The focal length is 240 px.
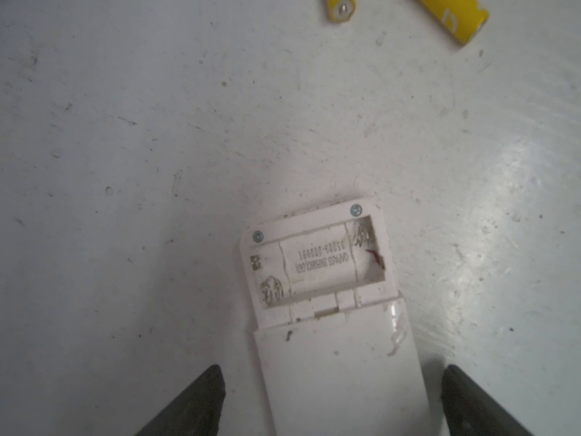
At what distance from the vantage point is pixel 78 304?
0.412 ft

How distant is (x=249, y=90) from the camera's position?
0.356 feet

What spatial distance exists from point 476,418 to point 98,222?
0.532 feet

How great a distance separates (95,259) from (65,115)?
6.2 cm

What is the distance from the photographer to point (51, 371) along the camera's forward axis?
12.8 centimetres

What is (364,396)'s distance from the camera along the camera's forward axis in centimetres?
8.4

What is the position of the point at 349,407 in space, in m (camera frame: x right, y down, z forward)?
(0.022, 0.066, 0.085)

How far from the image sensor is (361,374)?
0.084 metres

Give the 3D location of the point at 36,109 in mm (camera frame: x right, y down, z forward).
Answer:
(-113, -45, 134)

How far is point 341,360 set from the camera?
0.282ft

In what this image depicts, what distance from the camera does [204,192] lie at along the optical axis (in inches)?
4.41

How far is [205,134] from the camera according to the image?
0.113 m

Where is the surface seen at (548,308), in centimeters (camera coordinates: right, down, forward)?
(9.6, 3.1, 7.6)

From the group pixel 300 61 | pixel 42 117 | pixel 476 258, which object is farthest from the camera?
pixel 42 117

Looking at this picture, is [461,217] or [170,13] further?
[170,13]

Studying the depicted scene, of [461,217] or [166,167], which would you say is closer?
[461,217]

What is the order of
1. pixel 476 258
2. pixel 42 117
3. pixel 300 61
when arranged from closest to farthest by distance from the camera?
1. pixel 476 258
2. pixel 300 61
3. pixel 42 117

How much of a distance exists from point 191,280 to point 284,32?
0.104m

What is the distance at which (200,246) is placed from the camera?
0.366ft

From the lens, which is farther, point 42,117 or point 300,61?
point 42,117

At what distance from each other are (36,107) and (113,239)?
0.219ft

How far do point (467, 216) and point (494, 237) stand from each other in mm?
12

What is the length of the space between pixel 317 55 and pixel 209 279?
0.098 meters
